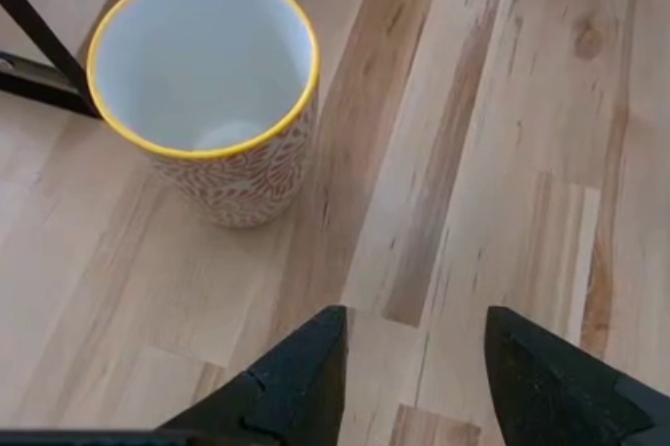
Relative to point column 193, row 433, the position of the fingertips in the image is higher.
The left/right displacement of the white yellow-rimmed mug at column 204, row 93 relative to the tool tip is 9.9 cm left.
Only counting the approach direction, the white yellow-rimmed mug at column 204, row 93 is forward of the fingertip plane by 18.0 cm.
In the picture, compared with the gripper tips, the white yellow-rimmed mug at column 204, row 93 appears higher.
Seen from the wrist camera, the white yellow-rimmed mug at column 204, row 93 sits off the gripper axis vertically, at 3.5 cm up.
